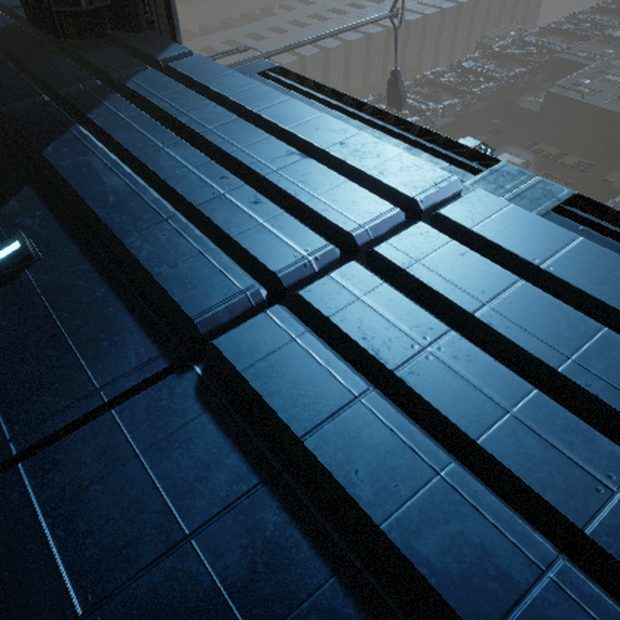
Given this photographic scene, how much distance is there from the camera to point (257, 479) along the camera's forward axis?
130 inches

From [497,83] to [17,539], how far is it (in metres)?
41.0

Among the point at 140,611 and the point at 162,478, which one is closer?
the point at 140,611

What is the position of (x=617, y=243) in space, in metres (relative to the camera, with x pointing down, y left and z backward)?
(-0.71, -3.31, -5.50)

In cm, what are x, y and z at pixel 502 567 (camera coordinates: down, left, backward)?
(147, -108, -275)

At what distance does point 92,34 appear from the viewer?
9212 mm

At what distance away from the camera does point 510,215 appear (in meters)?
5.12

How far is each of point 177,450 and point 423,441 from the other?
5.82ft

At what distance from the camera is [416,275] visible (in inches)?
176

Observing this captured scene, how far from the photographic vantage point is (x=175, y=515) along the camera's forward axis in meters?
3.10

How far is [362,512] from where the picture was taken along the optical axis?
2.96 metres

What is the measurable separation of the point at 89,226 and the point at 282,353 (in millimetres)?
3129

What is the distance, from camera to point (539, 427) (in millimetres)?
3389

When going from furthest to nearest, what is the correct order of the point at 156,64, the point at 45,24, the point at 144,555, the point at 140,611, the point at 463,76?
the point at 463,76 > the point at 45,24 > the point at 156,64 > the point at 144,555 > the point at 140,611

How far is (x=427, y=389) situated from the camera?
3598 mm

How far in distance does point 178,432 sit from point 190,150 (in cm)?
404

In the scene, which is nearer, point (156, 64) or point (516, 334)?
point (516, 334)

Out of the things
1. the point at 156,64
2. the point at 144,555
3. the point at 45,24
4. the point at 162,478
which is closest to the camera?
the point at 144,555

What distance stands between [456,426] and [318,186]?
10.6ft

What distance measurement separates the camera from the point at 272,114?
6.85 m

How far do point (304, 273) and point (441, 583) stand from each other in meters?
2.79

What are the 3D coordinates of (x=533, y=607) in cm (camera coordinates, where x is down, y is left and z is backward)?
(161, -119, -262)

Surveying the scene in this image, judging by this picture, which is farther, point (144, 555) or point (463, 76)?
point (463, 76)
